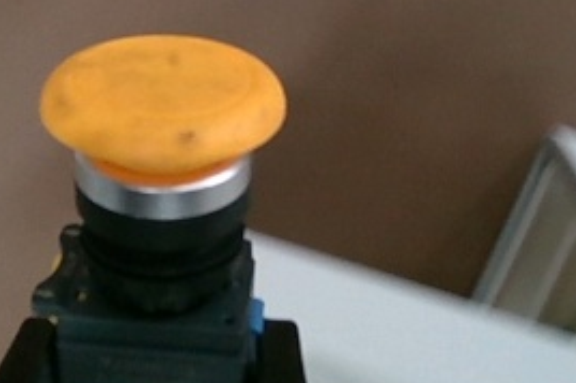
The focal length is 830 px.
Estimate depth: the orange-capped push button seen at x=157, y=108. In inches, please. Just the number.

5.2

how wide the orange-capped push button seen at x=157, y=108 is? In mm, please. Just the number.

40

